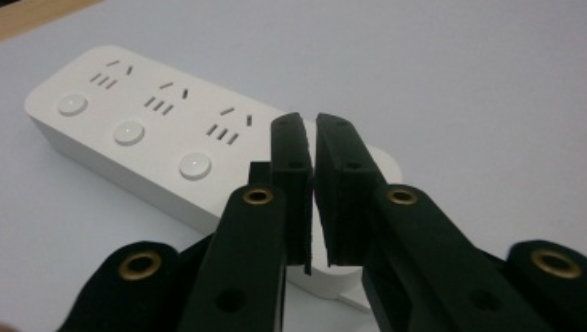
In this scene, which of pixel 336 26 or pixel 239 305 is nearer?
pixel 239 305

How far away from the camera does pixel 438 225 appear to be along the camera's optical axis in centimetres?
6.8

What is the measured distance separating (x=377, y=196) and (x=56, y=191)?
19.0cm

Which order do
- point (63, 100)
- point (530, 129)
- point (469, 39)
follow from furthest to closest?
point (469, 39) → point (530, 129) → point (63, 100)

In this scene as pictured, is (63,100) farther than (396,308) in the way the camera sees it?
Yes

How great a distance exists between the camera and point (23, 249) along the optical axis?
0.563ft

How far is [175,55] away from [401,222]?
242 millimetres

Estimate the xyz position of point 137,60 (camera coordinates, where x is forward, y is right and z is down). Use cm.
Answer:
(20.7, -9.5, -6.4)

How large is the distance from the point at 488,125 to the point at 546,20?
143mm

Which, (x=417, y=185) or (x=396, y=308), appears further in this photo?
(x=417, y=185)

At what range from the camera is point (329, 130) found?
99 mm

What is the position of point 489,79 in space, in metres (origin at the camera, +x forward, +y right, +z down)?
(0.243, 0.137, -0.060)

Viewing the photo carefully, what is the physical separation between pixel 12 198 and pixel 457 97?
27.8 centimetres

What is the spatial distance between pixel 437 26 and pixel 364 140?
139 millimetres

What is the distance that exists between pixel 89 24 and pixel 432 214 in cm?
32.1

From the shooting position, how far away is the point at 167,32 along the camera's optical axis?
0.910 ft

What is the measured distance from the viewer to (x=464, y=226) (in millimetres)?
179

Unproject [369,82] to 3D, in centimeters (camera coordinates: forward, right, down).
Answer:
(24.2, 5.3, -5.8)

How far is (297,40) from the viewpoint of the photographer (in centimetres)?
27.0

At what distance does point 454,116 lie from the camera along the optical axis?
0.734 feet

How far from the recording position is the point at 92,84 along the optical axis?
0.639 feet

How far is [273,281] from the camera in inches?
2.14

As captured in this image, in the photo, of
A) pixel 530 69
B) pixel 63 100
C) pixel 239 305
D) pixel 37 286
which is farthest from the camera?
pixel 530 69
